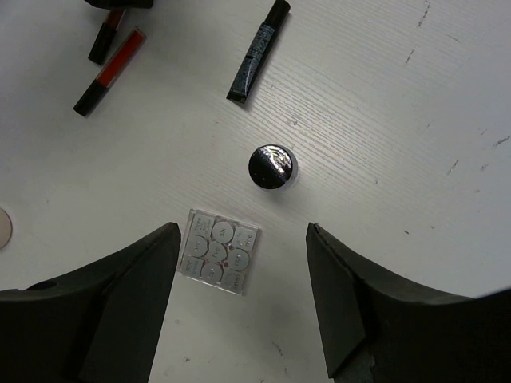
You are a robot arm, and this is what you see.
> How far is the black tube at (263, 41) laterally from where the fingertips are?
12 millimetres to the right
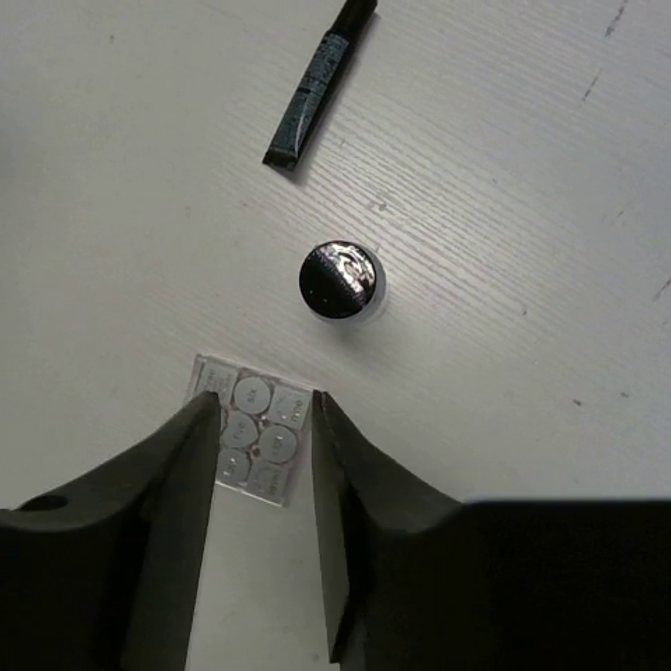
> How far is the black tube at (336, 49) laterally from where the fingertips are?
29 millimetres to the right
